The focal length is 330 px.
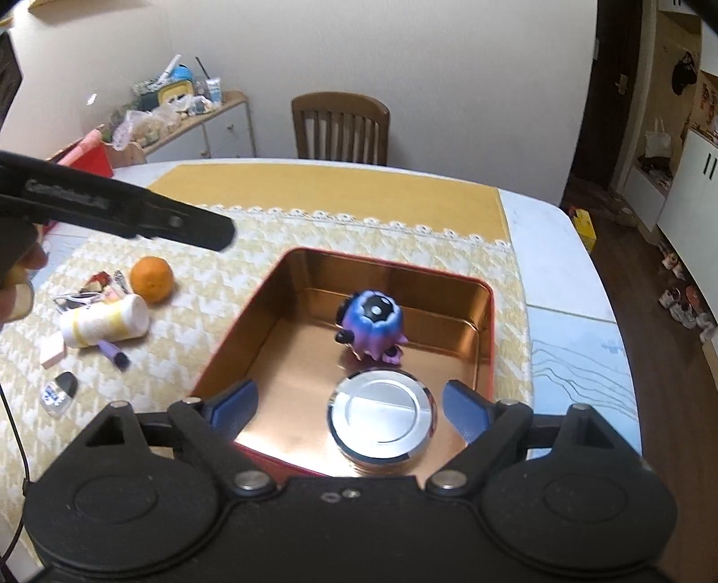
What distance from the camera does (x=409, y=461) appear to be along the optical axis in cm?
21.4

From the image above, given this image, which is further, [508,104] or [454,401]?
[508,104]

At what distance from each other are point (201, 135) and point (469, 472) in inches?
46.90

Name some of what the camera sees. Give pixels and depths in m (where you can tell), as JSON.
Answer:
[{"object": "wooden chair", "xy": [340, 128], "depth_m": 1.111}, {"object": "round chrome lid", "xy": [382, 413], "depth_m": 0.217}, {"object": "blue-purple spiky toy", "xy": [374, 324], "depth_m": 0.245}, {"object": "small clear bottle", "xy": [59, 393]}, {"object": "purple pen", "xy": [115, 354], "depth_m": 0.265}]

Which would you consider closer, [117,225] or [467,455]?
[467,455]

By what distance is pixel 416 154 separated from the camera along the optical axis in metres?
1.166

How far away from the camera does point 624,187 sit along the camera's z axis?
199.7cm

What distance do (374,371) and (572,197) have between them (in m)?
2.560

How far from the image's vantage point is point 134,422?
2.76 inches

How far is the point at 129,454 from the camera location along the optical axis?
0.182ft

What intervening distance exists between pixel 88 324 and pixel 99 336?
19mm

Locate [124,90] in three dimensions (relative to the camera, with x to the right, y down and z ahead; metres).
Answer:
(-0.804, -0.762, 0.786)

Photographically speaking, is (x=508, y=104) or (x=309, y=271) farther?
(x=508, y=104)

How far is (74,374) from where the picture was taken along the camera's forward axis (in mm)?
270

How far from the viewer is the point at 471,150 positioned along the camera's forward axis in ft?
3.595

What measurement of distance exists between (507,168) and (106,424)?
4.411 ft

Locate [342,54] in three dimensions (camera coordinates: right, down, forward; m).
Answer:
(-0.034, -0.894, 0.941)

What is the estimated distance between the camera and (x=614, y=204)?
197.2 cm
